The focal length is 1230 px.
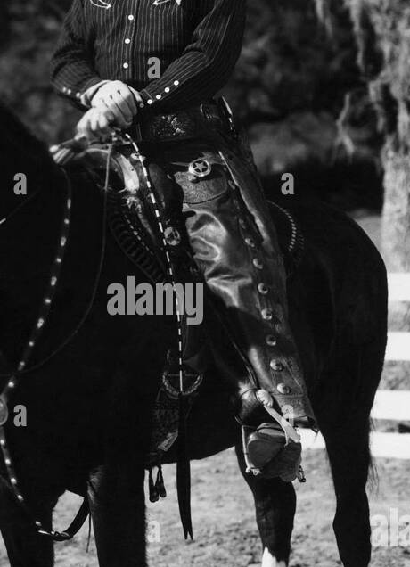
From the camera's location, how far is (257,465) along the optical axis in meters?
4.05

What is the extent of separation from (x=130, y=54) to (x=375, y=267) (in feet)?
5.52

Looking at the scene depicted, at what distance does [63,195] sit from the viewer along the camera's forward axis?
12.8ft

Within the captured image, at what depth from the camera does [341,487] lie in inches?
199

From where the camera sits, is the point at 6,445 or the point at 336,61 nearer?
the point at 6,445

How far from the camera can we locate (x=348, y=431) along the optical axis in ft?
16.8

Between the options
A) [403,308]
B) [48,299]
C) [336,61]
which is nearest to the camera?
[48,299]

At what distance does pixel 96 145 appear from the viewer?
411 cm

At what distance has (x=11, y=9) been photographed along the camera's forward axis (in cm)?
1816

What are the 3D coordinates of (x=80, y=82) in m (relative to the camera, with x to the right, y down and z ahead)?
(-0.42, -0.67, 4.17)

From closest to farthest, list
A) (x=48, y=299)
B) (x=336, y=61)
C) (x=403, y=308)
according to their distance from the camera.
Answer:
1. (x=48, y=299)
2. (x=403, y=308)
3. (x=336, y=61)

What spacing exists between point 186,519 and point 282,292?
83 cm

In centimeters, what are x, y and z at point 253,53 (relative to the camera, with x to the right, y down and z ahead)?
(69, -327, 1777)

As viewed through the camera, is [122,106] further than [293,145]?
No

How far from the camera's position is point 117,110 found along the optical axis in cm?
392

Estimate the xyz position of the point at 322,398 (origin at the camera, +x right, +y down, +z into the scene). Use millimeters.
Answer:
(487, 480, 5132)

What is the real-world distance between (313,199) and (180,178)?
1279 millimetres

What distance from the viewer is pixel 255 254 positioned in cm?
405

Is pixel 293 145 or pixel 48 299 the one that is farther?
pixel 293 145

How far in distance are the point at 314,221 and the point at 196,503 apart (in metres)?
3.38

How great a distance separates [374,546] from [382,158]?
6.67 metres

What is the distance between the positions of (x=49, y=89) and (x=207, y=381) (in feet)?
50.4

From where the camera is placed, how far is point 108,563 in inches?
148
